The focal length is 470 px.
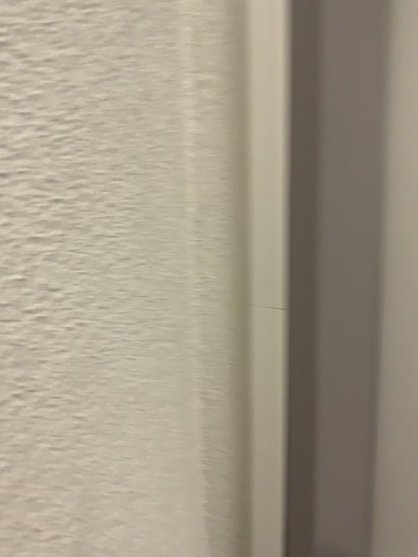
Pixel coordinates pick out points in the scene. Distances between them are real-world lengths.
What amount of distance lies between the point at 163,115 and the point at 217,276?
0.54 feet

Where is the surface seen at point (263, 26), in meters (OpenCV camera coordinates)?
(0.05, -0.20, 0.38)

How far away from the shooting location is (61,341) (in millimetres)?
250

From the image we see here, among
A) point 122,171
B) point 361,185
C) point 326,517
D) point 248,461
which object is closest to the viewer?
point 122,171

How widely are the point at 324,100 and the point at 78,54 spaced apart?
0.74 ft

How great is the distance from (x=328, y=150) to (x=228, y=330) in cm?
21

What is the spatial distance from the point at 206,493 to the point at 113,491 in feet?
0.85

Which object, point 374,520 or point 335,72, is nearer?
point 335,72

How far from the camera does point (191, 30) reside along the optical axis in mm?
414

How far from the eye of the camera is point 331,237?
475 mm

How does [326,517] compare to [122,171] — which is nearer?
[122,171]

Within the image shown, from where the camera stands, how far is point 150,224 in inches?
14.8

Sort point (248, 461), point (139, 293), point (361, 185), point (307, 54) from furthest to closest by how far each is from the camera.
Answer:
point (248, 461) → point (361, 185) → point (307, 54) → point (139, 293)

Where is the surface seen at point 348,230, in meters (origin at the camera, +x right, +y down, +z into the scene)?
(0.13, -0.04, 0.44)

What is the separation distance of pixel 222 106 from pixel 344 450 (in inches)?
15.3

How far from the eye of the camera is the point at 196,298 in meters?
0.46

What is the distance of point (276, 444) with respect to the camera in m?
0.44

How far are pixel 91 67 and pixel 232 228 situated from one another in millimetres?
202

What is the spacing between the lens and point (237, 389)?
0.48 m

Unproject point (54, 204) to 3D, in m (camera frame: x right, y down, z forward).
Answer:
(-0.08, -0.04, 0.24)

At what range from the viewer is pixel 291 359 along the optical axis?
42 centimetres

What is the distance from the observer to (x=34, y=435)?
23 cm

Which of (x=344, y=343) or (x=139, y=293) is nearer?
(x=139, y=293)
